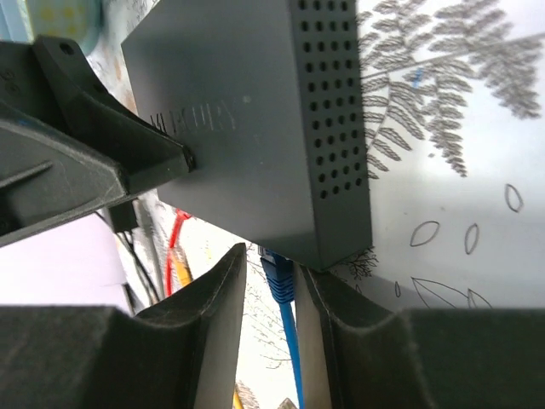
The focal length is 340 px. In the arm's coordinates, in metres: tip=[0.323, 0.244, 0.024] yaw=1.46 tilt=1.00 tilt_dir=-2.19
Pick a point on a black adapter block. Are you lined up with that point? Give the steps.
Black adapter block: at (250, 81)
Where the gripper would land if lowered vertically: (269, 251)
Offset right in the image ≈ 0.011 m (measured parallel to the ground, though from here the point appears left of the landing spot)
Offset up in the image ≈ 0.073 m
Image right, in the arm's axes = (cos(yaw), sin(yaw)) = (cos(1.46), sin(1.46)) = (0.111, 0.994)
Image up, in the arm's axes = (-sin(yaw), cos(yaw)) = (-0.994, 0.111)
Move = offset right × image right + offset up × image up = 0.011 × (0.111, 0.994) + 0.073 × (-0.994, 0.111) = (-0.071, 0.019) m
Target = tip + move = (0.323, 0.244) + (-0.071, 0.019) = (0.252, 0.263) m
Distance to move = √((-0.071)² + 0.019²) = 0.073 m
Lined up (within 0.02 m)? 0.073 ≥ 0.02, so no
